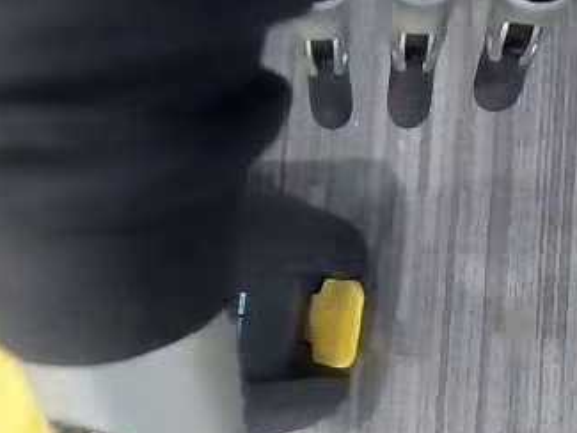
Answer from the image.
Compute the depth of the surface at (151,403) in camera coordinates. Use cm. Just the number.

7.2

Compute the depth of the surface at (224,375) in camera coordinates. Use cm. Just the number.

7.5

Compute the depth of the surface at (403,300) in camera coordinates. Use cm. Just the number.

74.0

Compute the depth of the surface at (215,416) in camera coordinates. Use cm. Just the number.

7.8

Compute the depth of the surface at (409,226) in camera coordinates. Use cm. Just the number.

75.8

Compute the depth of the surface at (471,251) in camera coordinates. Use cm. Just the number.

68.0

